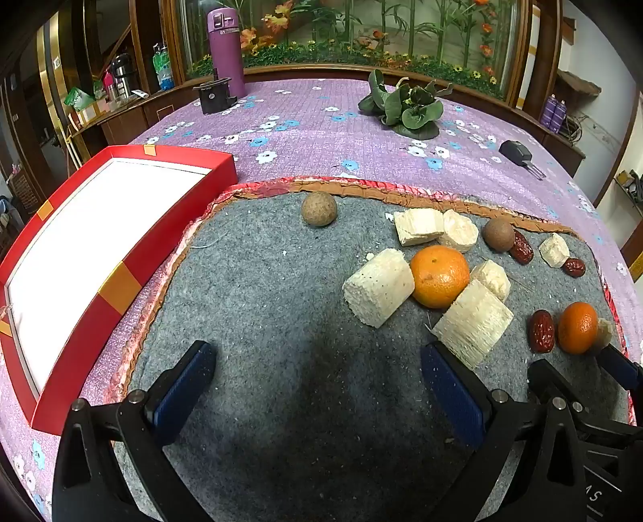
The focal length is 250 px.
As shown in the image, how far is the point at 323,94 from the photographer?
0.40 m

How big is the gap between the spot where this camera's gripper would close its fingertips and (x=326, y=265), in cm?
3.9

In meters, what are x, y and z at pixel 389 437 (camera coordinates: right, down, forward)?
(0.030, 0.071, 0.085)

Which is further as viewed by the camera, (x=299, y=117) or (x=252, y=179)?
(x=299, y=117)

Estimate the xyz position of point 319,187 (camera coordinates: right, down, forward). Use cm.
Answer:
(0.0, -6.1, 17.1)

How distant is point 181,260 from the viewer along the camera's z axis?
0.14 metres

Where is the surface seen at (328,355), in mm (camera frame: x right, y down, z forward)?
(5, 38, 109)

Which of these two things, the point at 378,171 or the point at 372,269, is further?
the point at 378,171

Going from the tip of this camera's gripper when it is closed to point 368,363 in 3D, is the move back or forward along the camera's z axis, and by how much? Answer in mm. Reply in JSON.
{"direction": "back", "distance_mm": 24}

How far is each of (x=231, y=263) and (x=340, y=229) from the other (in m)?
0.07

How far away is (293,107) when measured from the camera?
0.34m

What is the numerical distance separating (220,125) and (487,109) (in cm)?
130.5

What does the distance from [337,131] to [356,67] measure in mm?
966

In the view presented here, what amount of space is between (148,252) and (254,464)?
0.13 meters

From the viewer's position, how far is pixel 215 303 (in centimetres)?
12.3

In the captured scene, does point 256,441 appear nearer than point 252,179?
Yes

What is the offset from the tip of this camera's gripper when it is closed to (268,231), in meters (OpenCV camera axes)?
(-0.031, -0.060, 0.020)

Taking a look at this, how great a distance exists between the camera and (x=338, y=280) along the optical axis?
132 mm

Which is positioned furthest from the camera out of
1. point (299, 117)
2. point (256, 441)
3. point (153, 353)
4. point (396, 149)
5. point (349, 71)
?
point (349, 71)

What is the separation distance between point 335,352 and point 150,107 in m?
1.52

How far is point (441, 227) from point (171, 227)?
0.17 meters

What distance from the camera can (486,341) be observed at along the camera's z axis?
0.263 ft

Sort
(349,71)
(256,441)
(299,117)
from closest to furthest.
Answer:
(256,441) < (299,117) < (349,71)

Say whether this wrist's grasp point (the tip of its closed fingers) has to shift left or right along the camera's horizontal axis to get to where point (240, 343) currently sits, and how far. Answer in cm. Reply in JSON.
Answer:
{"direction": "left", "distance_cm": 3.7}

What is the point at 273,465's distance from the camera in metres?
0.08

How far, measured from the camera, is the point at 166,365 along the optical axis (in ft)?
0.33

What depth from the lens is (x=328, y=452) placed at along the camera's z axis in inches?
3.23
